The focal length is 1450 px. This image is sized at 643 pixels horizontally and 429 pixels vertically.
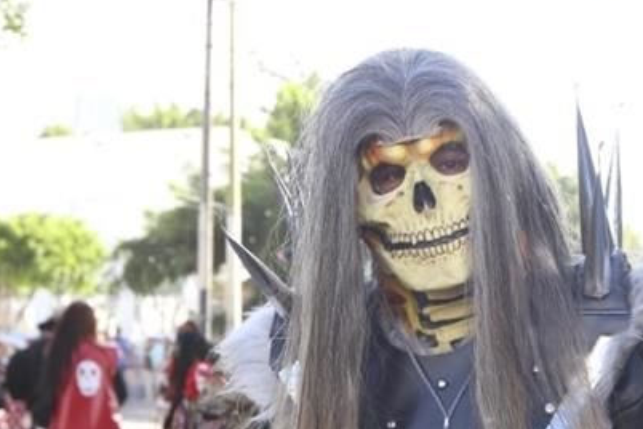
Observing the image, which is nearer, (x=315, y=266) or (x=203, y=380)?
(x=315, y=266)

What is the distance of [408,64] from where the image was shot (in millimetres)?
2276

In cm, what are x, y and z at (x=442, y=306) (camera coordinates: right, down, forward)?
(19, 14, 225)

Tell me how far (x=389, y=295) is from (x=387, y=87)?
1.08 feet

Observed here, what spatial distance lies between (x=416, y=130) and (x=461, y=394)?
1.34ft

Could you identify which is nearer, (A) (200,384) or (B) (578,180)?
(B) (578,180)

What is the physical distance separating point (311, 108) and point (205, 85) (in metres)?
23.2

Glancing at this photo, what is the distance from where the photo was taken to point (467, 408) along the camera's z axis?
214 centimetres

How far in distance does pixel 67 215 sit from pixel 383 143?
3999cm

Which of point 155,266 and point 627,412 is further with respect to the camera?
point 155,266

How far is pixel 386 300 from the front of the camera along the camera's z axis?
2.32 metres

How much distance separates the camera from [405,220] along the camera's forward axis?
2.23 meters

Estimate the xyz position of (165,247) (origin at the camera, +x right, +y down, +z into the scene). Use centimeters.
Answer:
(-402, 86, 3824)

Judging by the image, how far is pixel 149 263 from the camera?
38.5 meters

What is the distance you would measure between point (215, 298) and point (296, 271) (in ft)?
110

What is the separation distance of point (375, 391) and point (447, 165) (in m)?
0.36

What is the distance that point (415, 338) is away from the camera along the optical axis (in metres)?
2.26

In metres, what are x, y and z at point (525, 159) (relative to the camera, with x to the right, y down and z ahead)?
(0.31, -0.09, 2.23)

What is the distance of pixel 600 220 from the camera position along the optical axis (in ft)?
7.03

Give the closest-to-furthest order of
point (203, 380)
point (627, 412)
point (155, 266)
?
1. point (627, 412)
2. point (203, 380)
3. point (155, 266)

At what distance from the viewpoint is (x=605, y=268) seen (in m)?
2.15

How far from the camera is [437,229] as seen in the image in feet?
7.25

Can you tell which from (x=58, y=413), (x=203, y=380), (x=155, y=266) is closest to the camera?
(x=203, y=380)
